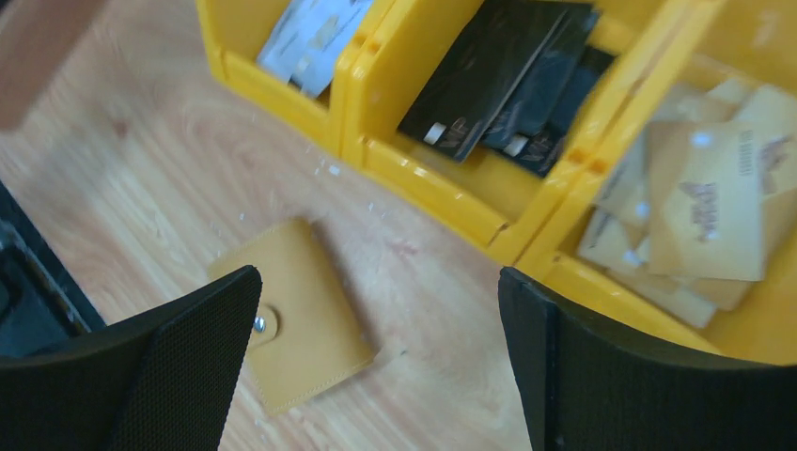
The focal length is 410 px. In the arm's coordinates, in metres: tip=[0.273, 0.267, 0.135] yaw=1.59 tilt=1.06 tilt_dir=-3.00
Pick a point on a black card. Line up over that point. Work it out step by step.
Black card: at (469, 88)
Going straight down, the gripper lands at: (425, 284)
Error right in the image ≈ 0.032 m
Error up in the image ≈ 0.120 m
Image right, in the arm's axes = (cos(yaw), sin(yaw)) = (cos(1.59), sin(1.59)) = (-0.019, 1.000)
Image up, in the arm's axes = (-sin(yaw), cos(yaw)) = (-1.000, -0.019)
Move = error right × image right + error up × image up = 0.032 × (-0.019, 1.000) + 0.120 × (-1.000, -0.019) = (-0.121, 0.030) m
Target = tip + move = (0.273, 0.267) + (-0.121, 0.030) = (0.152, 0.297) m
Distance to move = √((-0.121)² + 0.030²) = 0.125 m
Lined up to begin with (within 0.02 m)? 0.125 ≥ 0.02, so no
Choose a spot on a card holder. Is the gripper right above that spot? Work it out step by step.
Card holder: at (308, 351)
Going straight down, the gripper lands at: (425, 284)
Error right in the image ≈ -0.066 m
Error up in the image ≈ -0.040 m
Image right, in the arm's axes = (cos(yaw), sin(yaw)) = (cos(1.59), sin(1.59)) = (-0.019, 1.000)
Image up, in the arm's axes = (-sin(yaw), cos(yaw)) = (-1.000, -0.019)
Move = error right × image right + error up × image up = -0.066 × (-0.019, 1.000) + (-0.040) × (-1.000, -0.019) = (0.041, -0.065) m
Target = tip + move = (0.273, 0.267) + (0.041, -0.065) = (0.314, 0.202) m
Distance to move = √(0.041² + (-0.065)²) = 0.077 m
Lined up (within 0.02 m)? 0.077 ≥ 0.02, so no
